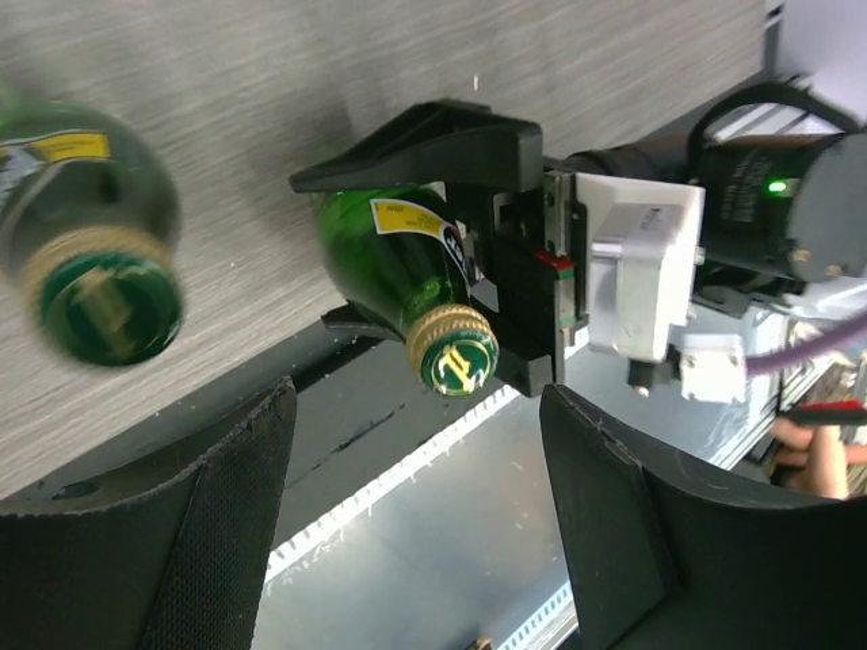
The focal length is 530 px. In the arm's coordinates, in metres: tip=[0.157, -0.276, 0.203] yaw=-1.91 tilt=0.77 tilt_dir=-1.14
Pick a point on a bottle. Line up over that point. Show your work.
Bottle: at (393, 249)
Going straight down, the gripper lands at: (228, 258)
Error right in the image ≈ 0.031 m
Error up in the image ≈ 0.025 m
Image right, in the arm's axes = (cos(yaw), sin(yaw)) = (cos(-1.91), sin(-1.91)) = (-0.333, -0.943)
Image up, in the arm's axes = (-sin(yaw), cos(yaw)) = (0.943, -0.333)
Move = error right × image right + error up × image up = 0.031 × (-0.333, -0.943) + 0.025 × (0.943, -0.333) = (0.013, -0.038) m
Target = tip + move = (0.157, -0.276) + (0.013, -0.038) = (0.170, -0.314) m
Length of the move = √(0.013² + (-0.038)²) = 0.040 m
Lined up to begin with (within 0.02 m)? 0.040 ≥ 0.02, so no
